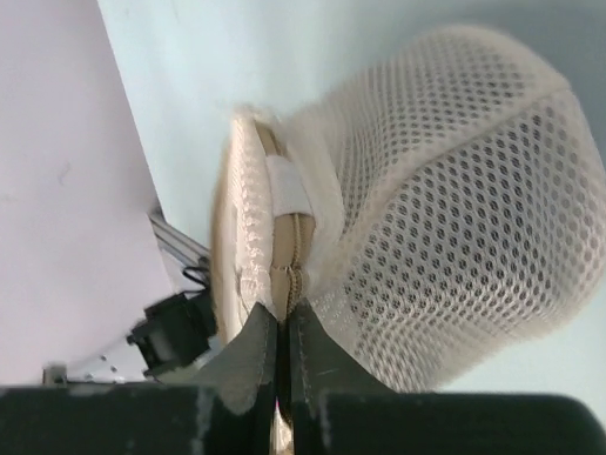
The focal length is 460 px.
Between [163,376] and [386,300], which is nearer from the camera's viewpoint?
[386,300]

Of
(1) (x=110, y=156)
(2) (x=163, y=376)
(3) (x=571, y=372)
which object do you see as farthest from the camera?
(1) (x=110, y=156)

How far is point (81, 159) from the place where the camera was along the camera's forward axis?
0.72 metres

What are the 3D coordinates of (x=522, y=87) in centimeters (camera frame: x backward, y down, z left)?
(-18.0, -5.4, -8.4)

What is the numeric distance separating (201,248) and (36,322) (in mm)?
329

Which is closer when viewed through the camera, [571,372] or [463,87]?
[463,87]

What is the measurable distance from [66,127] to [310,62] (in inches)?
19.80

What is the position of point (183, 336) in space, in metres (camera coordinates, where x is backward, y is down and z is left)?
(-0.559, 0.135, 0.150)

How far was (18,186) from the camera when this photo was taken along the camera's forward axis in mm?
679

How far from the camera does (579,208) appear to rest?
17.6 centimetres

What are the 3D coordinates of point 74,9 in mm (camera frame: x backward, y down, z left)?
(-654, -315, 331)

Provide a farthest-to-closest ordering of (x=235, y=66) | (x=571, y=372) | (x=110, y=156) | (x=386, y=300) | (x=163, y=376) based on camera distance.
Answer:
(x=110, y=156) → (x=163, y=376) → (x=235, y=66) → (x=571, y=372) → (x=386, y=300)

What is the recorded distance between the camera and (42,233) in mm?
722

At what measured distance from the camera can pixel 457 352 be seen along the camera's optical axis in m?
0.18

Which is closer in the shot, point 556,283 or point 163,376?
point 556,283

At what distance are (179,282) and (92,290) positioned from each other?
0.15m

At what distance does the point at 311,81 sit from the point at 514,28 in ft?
0.55

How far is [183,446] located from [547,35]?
0.831 feet

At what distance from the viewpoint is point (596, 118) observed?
0.713 feet

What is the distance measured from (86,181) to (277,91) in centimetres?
47.6

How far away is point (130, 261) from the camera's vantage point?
2.740 ft

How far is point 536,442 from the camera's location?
31 mm

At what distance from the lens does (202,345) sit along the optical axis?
1.879 feet
